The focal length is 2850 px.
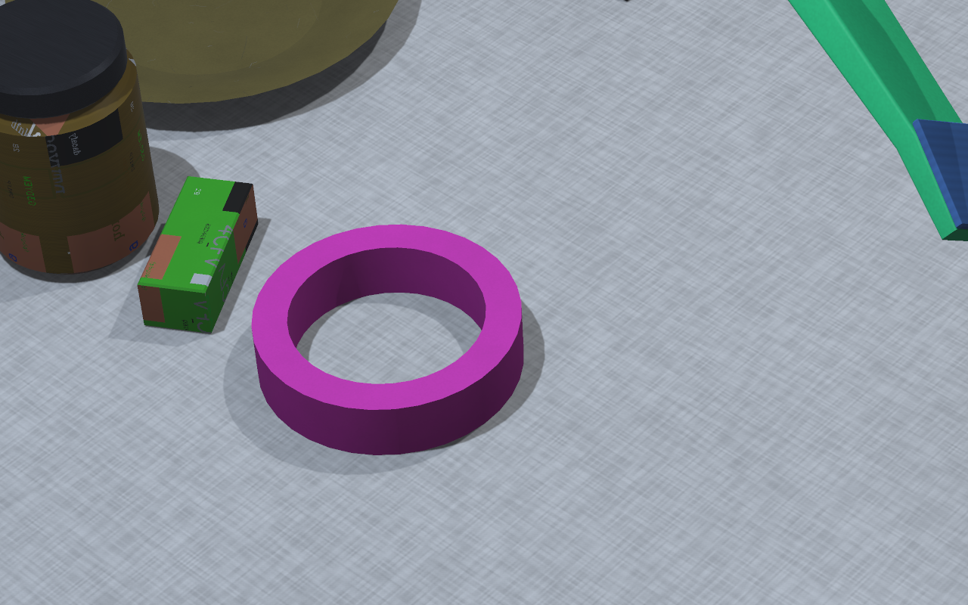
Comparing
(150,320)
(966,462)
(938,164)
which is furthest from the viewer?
(150,320)

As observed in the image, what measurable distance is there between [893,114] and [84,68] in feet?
1.650

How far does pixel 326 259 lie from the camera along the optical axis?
1111 mm

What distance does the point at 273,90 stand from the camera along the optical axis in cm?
122.8

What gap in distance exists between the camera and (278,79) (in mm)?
1206

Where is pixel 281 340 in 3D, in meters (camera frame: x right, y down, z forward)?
(-0.077, 0.014, 1.078)

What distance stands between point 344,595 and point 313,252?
0.524 feet

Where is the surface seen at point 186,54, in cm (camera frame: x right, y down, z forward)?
(-13.0, -10.8, 124.3)

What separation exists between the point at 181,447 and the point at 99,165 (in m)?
0.119

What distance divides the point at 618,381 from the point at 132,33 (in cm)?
30.5

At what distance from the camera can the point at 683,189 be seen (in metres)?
1.168

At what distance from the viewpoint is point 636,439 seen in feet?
3.494

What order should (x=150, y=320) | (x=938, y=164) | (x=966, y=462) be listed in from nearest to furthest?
(x=938, y=164) → (x=966, y=462) → (x=150, y=320)

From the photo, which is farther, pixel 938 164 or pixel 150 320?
pixel 150 320

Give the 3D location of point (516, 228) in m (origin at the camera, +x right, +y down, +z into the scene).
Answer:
(0.013, -0.030, 1.155)

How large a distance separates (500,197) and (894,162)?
0.163 metres

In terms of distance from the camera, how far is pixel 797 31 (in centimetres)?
124.2

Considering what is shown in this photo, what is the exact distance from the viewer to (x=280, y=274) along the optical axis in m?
1.105

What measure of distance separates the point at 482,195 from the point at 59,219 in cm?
17.4

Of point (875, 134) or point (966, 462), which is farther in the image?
point (875, 134)

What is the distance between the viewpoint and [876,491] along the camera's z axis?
1.040 meters

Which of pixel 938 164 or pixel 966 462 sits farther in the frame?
pixel 966 462

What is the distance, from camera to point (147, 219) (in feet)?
3.768
